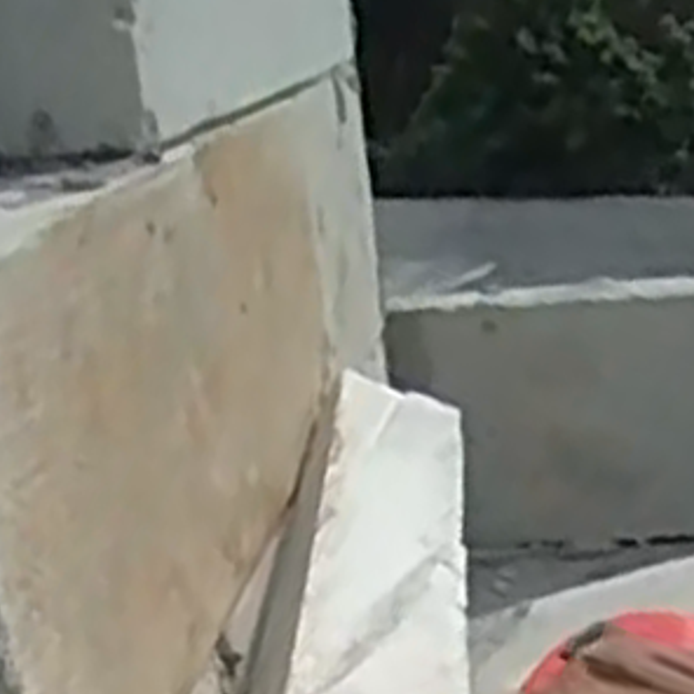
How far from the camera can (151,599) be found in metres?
0.623

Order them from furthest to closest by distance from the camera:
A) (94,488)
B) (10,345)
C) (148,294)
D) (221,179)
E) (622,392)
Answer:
(622,392)
(221,179)
(148,294)
(94,488)
(10,345)

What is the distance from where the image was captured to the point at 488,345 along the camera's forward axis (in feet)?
4.407

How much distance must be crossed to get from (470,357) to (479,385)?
2.4 centimetres

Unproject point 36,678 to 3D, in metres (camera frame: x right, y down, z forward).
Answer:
(-0.091, 0.097, 0.491)

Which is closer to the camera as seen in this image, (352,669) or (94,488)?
(94,488)

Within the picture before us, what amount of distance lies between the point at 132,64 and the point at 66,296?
175 mm

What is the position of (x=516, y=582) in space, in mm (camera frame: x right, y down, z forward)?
(138, 191, 1364)

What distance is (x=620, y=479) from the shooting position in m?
1.343

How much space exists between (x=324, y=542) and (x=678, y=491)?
0.634m

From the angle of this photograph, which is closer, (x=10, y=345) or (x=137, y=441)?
(x=10, y=345)

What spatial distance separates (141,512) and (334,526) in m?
0.172

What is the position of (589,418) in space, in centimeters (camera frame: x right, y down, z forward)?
(19.2, 5.7, 133.8)

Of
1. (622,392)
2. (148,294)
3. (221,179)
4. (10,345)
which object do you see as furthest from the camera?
(622,392)

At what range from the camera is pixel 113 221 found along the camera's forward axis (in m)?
0.623

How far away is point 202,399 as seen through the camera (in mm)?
730

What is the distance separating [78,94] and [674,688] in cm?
38.8

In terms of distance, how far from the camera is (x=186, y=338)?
0.713 metres

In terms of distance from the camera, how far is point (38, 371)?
525 mm

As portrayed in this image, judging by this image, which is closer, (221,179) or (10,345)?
(10,345)

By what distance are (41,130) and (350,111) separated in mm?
530

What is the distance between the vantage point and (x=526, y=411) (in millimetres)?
1350

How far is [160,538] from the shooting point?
0.641 metres
